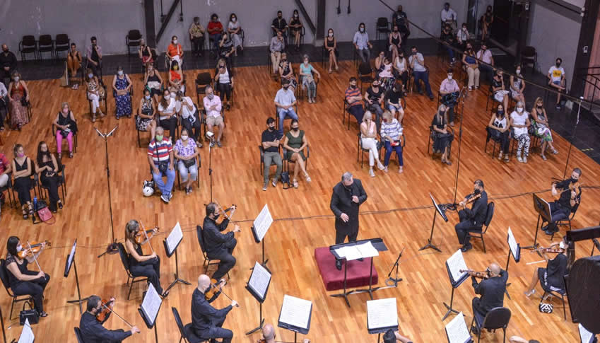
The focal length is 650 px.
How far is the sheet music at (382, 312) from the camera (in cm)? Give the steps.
Edges: (381, 298), (381, 331)
True size: about 29.6 cm
Size in the image = 331 - 298 = 33 px
Depth = focal length * true size / size in the image = 650 * 29.6 / 33 = 583.0 cm
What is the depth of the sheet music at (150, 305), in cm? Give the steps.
Edges: (151, 283), (150, 328)
True size: about 40.6 cm
Size in the image = sqrt((151 - 150)^2 + (328 - 283)^2) = 45 px
Depth = focal length * true size / size in the image = 650 * 40.6 / 45 = 586.4 cm
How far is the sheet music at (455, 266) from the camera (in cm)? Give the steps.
Edges: (453, 253), (462, 282)
True size: about 30.9 cm
Size in the image = sqrt((462 - 453)^2 + (282 - 253)^2) = 30 px
Depth = focal length * true size / size in the image = 650 * 30.9 / 30 = 669.5 cm
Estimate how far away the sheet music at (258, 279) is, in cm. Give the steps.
Edges: (256, 261), (261, 302)
True size: about 39.6 cm
Size in the image = sqrt((261 - 256)^2 + (302 - 261)^2) = 41 px
Depth = focal length * true size / size in the image = 650 * 39.6 / 41 = 627.8 cm
